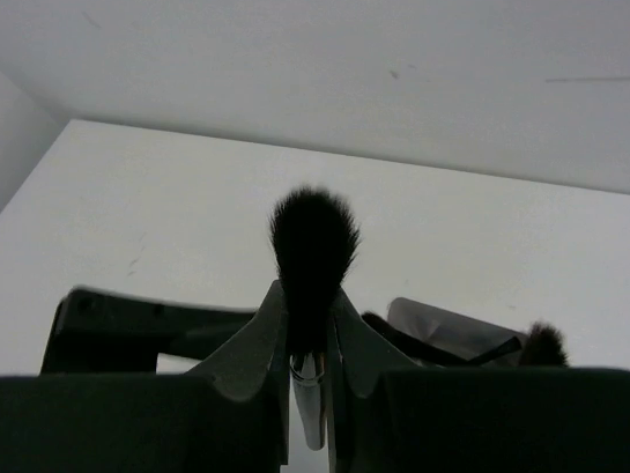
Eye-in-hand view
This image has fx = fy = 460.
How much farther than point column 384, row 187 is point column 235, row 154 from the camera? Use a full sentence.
Point column 235, row 154 is farther from the camera than point column 384, row 187 by 0.114 m.
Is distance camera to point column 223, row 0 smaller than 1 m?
yes
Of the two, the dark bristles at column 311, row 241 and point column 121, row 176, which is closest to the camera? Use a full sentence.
Between the dark bristles at column 311, row 241 and point column 121, row 176, the one closer to the camera is the dark bristles at column 311, row 241.
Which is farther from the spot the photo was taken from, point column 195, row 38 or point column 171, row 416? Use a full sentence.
Depth comparison of point column 195, row 38 and point column 171, row 416: the farther is point column 195, row 38.
